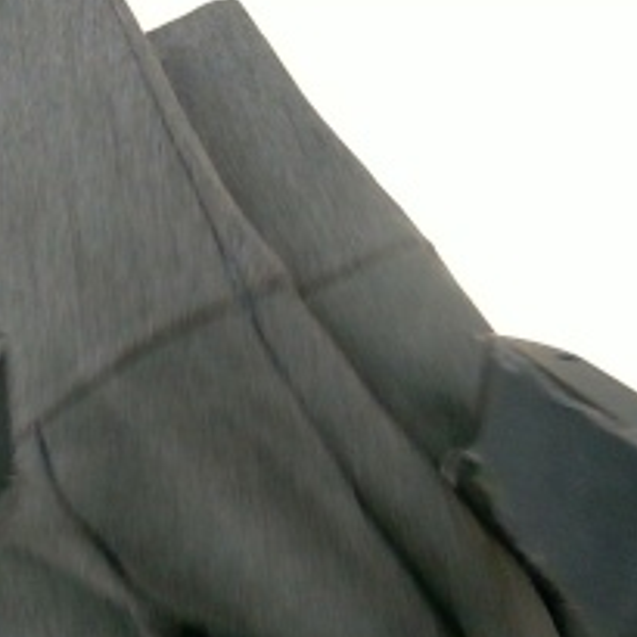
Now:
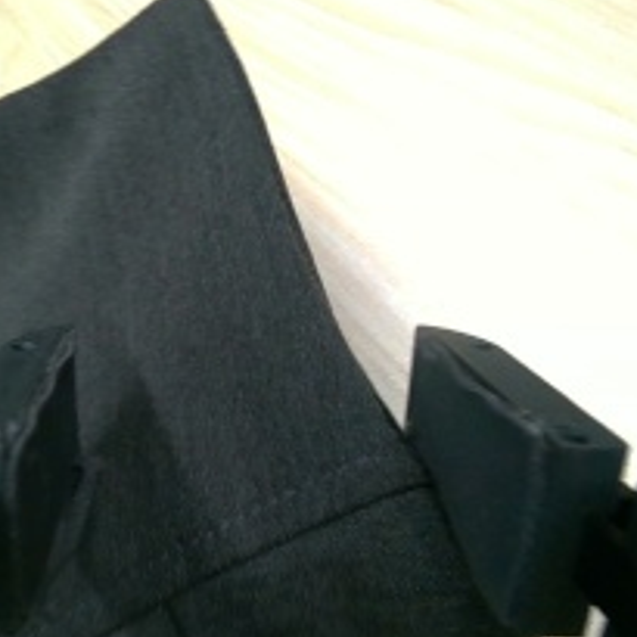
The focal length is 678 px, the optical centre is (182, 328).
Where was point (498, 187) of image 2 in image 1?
[376, 108]
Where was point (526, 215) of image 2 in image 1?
[401, 127]
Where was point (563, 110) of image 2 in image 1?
[422, 43]
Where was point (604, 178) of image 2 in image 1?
[459, 91]
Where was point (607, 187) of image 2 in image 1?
[463, 98]
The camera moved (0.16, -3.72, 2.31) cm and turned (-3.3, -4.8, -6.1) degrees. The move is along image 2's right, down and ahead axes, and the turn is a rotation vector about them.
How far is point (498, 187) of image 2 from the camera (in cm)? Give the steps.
Match in image 1: (376, 108)
Lens distortion: small
Corrected for the turn = (376, 108) rotated by (3.3, 4.8, 6.1) degrees = (470, 83)
Shift in y = 83 − 187 = -104 px
Pixels from centre = 83 − 328 = -245 px
Depth = (focal length × move down − pixels from centre × move ahead) / shift = (678 × (-3.72) − (-245) × 2.31) / (-104) = (-2522.16 − (-565.95)) / (-104) = -1956.21 / (-104) = 18.8 cm
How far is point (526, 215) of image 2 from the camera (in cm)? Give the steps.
Match in image 1: (401, 127)
Lens distortion: small
Corrected for the turn = (401, 127) rotated by (3.3, 4.8, 6.1) degrees = (494, 105)
Shift in y = 105 − 215 = -110 px
Pixels from centre = 105 − 328 = -223 px
Depth = (focal length × move down − pixels from centre × move ahead) / shift = (678 × (-3.72) − (-223) × 2.31) / (-110) = (-2522.16 − (-515.13)) / (-110) = -2007.03 / (-110) = 18.2 cm
